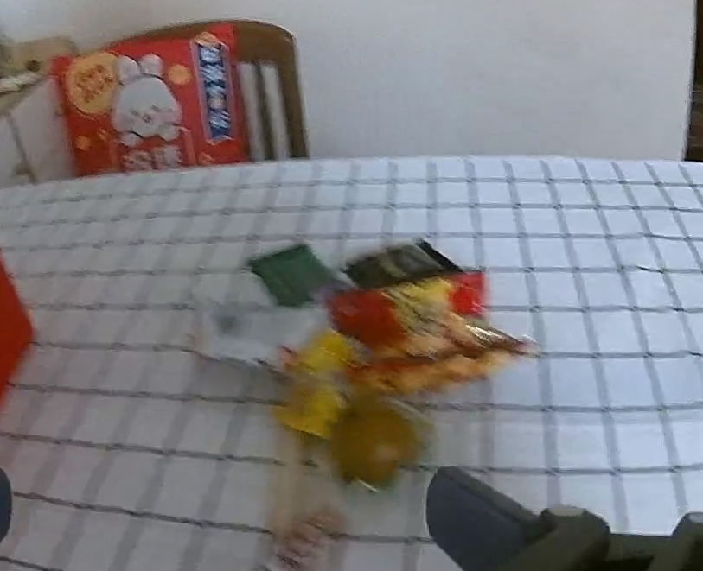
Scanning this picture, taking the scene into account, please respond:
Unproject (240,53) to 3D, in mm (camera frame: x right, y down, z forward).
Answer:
(-193, -434, 1138)

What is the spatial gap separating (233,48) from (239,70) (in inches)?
1.92

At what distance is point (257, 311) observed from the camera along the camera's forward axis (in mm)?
428

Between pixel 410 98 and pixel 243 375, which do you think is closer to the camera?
pixel 243 375

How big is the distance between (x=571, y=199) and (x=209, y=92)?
76.8 centimetres

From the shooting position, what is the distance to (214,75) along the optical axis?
111.1cm

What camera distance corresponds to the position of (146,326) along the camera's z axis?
0.465m

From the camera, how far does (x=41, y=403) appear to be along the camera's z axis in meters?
0.406

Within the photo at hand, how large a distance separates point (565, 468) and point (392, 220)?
0.911 ft

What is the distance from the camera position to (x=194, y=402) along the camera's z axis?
0.400m

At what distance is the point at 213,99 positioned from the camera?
1121 millimetres

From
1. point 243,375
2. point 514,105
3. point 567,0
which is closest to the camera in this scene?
point 243,375

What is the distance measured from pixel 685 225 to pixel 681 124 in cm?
86.6

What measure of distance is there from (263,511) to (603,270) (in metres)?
0.312

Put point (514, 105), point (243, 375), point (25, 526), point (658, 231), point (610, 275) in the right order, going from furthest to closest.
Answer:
point (514, 105) → point (658, 231) → point (610, 275) → point (243, 375) → point (25, 526)

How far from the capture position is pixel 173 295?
1.624 feet

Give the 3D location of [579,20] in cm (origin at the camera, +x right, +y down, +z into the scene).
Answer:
(45.6, -50.3, 111.2)

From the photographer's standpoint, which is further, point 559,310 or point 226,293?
point 226,293

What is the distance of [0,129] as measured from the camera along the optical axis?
928mm

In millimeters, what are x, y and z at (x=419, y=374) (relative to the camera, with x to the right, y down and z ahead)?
(39, 49, 355)

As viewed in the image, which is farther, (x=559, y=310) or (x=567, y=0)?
(x=567, y=0)

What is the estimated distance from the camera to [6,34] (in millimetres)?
1159

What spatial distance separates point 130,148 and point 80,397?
0.811 meters
